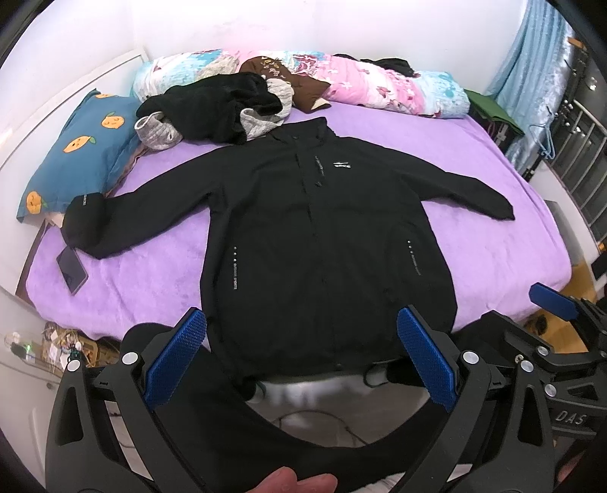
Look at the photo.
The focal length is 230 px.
(1) Out of the spot at x=269, y=109 and the spot at x=475, y=316, which is closer in? Answer in a sentence.
Solution: Of the spot at x=269, y=109 and the spot at x=475, y=316, the camera is closer to the spot at x=475, y=316.
(2) Which is closer to the camera if you compare the spot at x=208, y=151 and the spot at x=309, y=247? Answer in a sentence.
Solution: In the comparison between the spot at x=208, y=151 and the spot at x=309, y=247, the closer to the camera is the spot at x=309, y=247.
(3) So how far away from us is the spot at x=117, y=180 in this picture? Answer in a sentence.
Solution: Measured from the camera, the spot at x=117, y=180 is 54.8 centimetres away.
(4) Quick sanity check: the spot at x=390, y=384 more than 40 centimetres out from the camera?
Solution: yes
(5) Check: the spot at x=428, y=160 nearer than 40 centimetres to camera?
Solution: no
(6) Distance, the spot at x=475, y=316 to the spot at x=208, y=151? Answer in a sentence.
Solution: The 3D distance between the spot at x=475, y=316 and the spot at x=208, y=151 comes to 92.1 centimetres.
